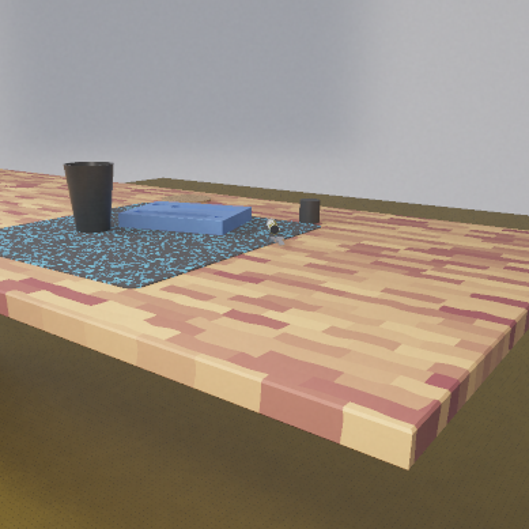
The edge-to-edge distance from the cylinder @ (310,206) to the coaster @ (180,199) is 253mm.
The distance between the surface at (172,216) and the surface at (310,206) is 220mm.
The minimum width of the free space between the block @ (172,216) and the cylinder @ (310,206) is 77mm.
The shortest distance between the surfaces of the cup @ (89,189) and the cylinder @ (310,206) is 292mm.
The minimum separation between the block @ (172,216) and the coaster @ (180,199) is 113mm.
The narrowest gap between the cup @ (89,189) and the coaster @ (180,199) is 247mm.
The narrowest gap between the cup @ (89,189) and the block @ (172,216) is 13mm.
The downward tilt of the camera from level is 15°.
